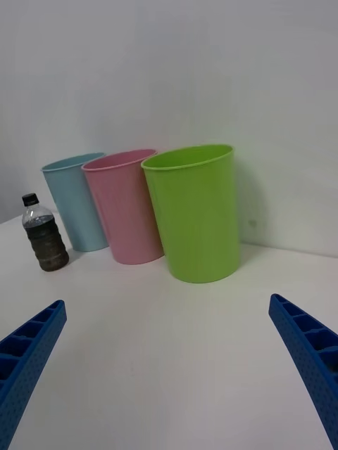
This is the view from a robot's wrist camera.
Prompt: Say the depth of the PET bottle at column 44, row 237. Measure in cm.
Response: 62.5 cm.

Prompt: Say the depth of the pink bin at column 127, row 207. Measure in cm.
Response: 54.6 cm.

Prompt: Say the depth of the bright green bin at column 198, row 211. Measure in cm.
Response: 44.7 cm.

